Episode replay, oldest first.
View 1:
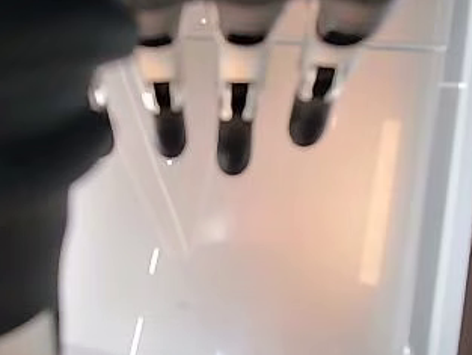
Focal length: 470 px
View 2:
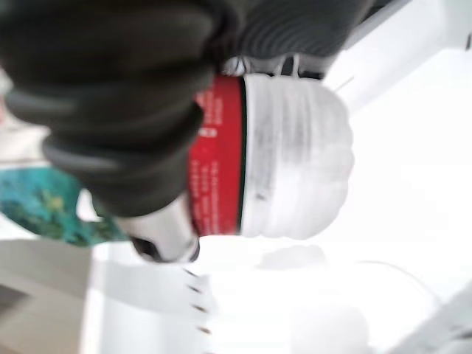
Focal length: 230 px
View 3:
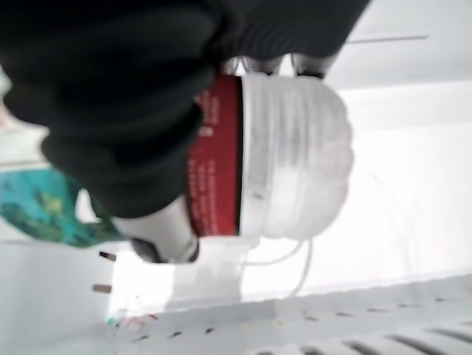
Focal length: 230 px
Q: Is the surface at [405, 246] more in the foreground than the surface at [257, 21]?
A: no
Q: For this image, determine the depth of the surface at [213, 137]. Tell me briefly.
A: The scene depth at the surface at [213, 137] is 79 mm.
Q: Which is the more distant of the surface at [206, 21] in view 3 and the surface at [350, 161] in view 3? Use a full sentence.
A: Between the surface at [206, 21] in view 3 and the surface at [350, 161] in view 3, the object deeper in the scene is the surface at [350, 161] in view 3.
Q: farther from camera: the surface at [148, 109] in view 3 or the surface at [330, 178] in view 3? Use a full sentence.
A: Between the surface at [148, 109] in view 3 and the surface at [330, 178] in view 3, the object deeper in the scene is the surface at [330, 178] in view 3.
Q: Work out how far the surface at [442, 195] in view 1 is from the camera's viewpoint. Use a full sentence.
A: From the lens, the surface at [442, 195] in view 1 is about 578 mm away.
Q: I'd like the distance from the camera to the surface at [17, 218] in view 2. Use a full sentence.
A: The distance between the lens and the surface at [17, 218] in view 2 is 94 mm.
